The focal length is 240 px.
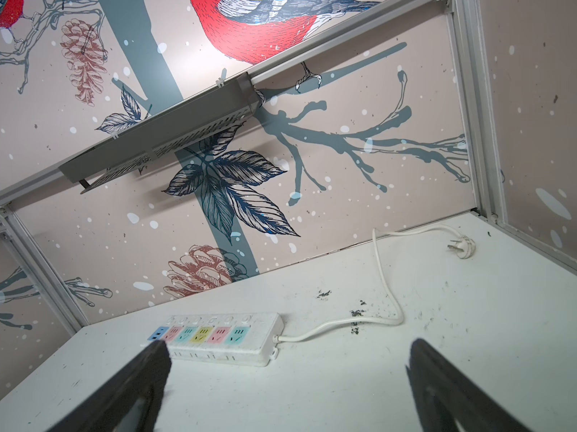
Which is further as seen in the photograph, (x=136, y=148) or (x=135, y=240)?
(x=135, y=240)

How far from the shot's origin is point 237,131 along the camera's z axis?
22.90 inches

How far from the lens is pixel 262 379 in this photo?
0.35 metres

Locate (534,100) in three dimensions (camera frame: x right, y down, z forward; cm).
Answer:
(36.4, -16.0, 35.7)

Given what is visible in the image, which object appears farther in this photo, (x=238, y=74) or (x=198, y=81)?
(x=198, y=81)

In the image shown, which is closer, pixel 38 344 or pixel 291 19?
pixel 291 19

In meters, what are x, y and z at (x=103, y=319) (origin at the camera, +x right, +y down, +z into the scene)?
(-0.608, 0.319, 0.805)

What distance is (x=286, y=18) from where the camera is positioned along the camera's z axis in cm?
49.4

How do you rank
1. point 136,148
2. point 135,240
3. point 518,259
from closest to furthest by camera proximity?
point 518,259, point 136,148, point 135,240

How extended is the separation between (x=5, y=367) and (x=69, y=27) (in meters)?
0.81

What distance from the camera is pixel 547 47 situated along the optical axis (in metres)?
0.31

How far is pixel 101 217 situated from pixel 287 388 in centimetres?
67.8

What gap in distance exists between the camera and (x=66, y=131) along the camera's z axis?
622 millimetres

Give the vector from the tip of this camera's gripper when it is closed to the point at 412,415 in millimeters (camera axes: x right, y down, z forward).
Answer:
(125, 138, 150)

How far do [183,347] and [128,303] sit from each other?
0.47 meters

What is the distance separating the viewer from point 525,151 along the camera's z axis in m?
0.41

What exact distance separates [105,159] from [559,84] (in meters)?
0.71

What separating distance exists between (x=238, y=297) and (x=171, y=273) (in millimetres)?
274

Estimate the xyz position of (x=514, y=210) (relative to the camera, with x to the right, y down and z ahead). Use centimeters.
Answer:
(45.3, -1.1, 48.7)

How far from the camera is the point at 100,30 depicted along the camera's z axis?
546mm

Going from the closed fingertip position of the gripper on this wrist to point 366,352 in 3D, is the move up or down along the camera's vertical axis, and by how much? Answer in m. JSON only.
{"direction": "down", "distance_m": 0.121}

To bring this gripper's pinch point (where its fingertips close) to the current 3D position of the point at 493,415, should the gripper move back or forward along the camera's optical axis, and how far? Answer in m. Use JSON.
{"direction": "back", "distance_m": 0.035}

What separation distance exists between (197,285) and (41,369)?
40.9 centimetres

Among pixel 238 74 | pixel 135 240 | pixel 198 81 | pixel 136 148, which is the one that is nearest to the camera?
pixel 136 148

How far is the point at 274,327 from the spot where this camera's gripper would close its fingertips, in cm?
32.5

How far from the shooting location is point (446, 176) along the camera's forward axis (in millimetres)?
547

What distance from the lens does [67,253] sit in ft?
2.42
